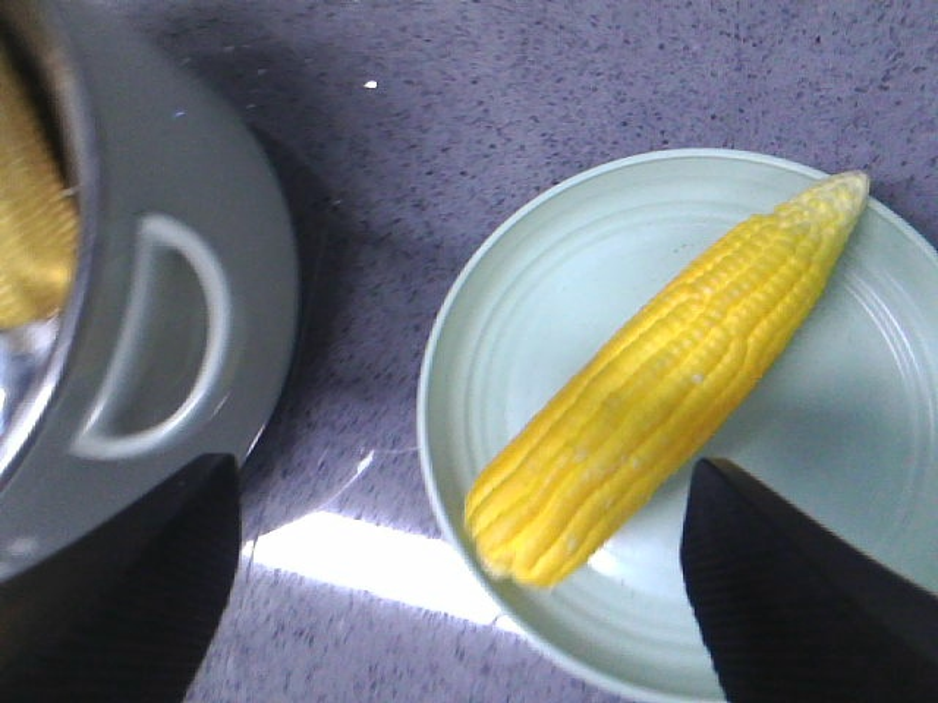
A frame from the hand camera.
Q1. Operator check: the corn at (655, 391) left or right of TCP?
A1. Right.

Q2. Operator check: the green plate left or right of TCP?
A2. Right.

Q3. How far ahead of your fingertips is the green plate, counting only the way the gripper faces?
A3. 131 mm.

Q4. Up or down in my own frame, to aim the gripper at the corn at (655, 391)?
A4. Down.

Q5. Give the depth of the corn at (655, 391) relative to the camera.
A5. 239 mm.

